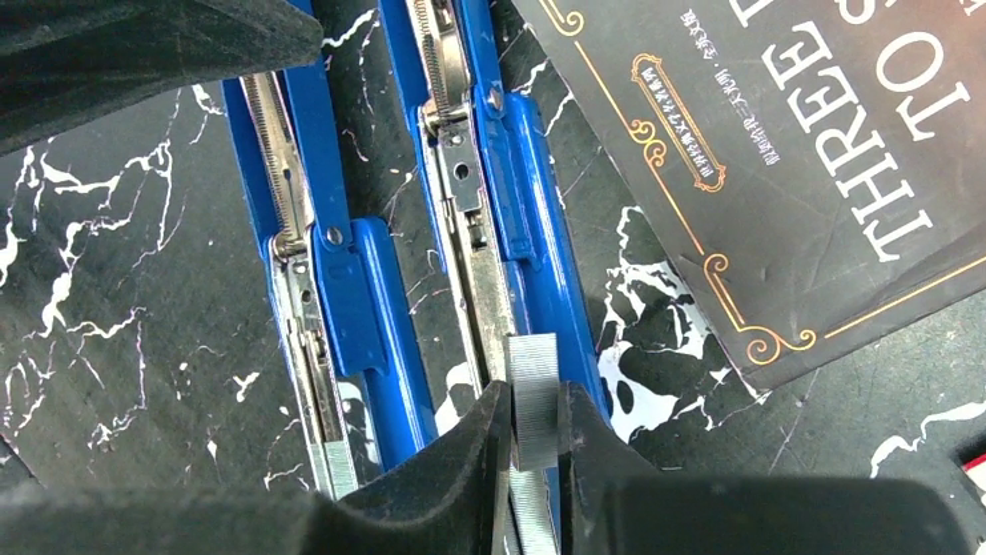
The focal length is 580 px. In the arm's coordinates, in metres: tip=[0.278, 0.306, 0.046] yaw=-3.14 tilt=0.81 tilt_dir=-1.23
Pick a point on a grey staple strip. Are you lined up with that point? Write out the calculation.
Grey staple strip: pixel (536, 391)
Going straight down, the gripper lands at: (563, 375)
Offset right in the picture ≈ 0.002 m
Offset up in the picture ≈ 0.001 m
Picture right, in the arm's axes = (cos(yaw), sin(yaw)) = (cos(-3.14), sin(-3.14)) = (-1.000, -0.002)
Picture up, in the arm's axes = (-sin(yaw), cos(yaw)) = (0.002, -1.000)
Move = offset right * picture right + offset up * picture up = 0.002 * (-1.000, -0.002) + 0.001 * (0.002, -1.000) = (-0.002, -0.001) m
Goal = tip + move = (0.278, 0.306) + (-0.002, -0.001) = (0.276, 0.305) m
Distance to move = sqrt((-0.002)^2 + (-0.001)^2) = 0.002 m
Lined up (within 0.02 m)? 0.002 < 0.02, so yes
